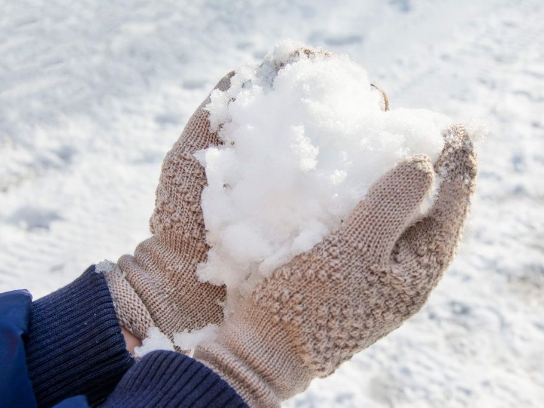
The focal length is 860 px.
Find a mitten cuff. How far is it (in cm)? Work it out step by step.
Position in the image: (128, 301)
Endpoints: (112, 264), (143, 338)
Size in pixels = √((143 - 112)² + (338 - 264)²) = 80 px
Actual size ≈ 5.6 cm
Depth = focal length · actual size / size in pixels = 860 · 5.6 / 80 = 60.2 cm
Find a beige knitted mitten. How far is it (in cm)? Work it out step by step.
Position in the image: (173, 247)
Endpoints: (145, 336), (228, 74)
Size in pixels = √((228 - 145)² + (336 - 74)²) = 275 px
Actual size ≈ 20.1 cm
Depth = focal length · actual size / size in pixels = 860 · 20.1 / 275 = 62.9 cm
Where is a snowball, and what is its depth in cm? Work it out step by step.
Position in the image: (296, 159)
Endpoints: (198, 275), (369, 80)
Size in pixels = √((369 - 198)² + (275 - 80)²) = 259 px
Actual size ≈ 18.6 cm
Depth = focal length · actual size / size in pixels = 860 · 18.6 / 259 = 61.8 cm
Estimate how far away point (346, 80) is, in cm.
64.5
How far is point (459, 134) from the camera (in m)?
0.595
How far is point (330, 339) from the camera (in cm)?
57.5
